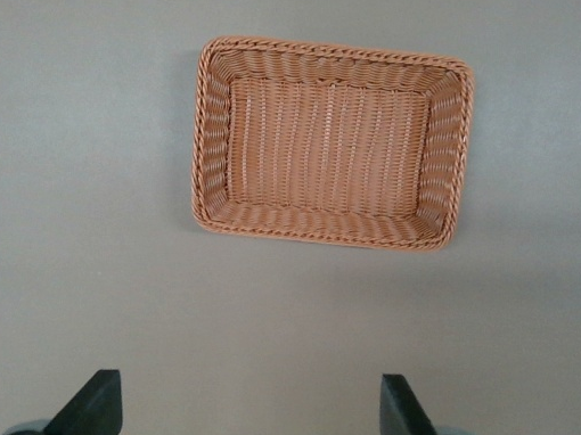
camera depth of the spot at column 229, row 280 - 64.1 cm
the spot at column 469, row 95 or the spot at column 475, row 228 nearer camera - The spot at column 469, row 95
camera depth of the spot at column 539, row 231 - 64.0 cm
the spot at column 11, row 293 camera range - 63.7 cm
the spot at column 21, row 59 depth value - 59.5 cm
